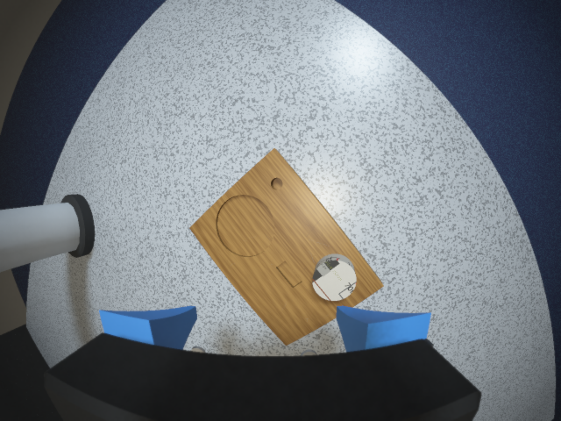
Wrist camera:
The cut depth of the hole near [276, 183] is 7 millimeters.
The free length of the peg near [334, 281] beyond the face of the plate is 17 millimeters.
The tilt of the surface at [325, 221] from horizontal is 1°.
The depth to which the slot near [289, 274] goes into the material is 3 millimeters.
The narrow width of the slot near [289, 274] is 10 millimeters.
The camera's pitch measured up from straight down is 14°.
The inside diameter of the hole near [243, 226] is 52 millimeters.
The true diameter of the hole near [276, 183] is 9 millimeters.
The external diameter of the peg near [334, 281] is 32 millimeters.
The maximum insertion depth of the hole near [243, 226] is 3 millimeters.
